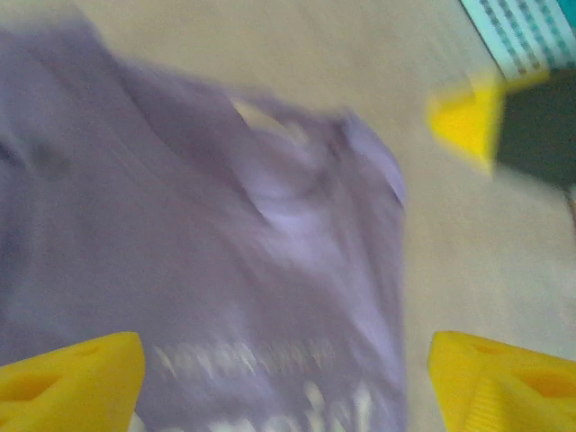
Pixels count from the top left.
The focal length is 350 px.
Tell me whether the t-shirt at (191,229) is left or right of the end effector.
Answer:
left
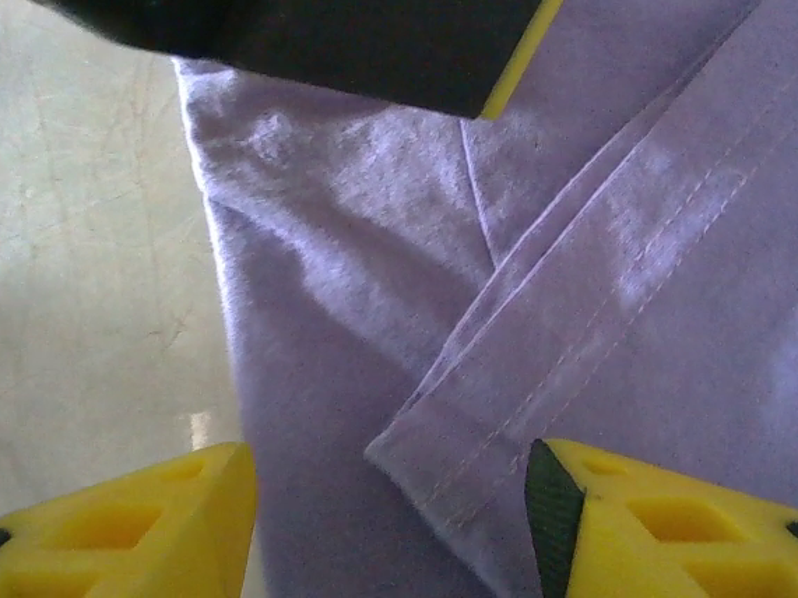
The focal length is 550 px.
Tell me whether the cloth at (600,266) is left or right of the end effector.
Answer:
right
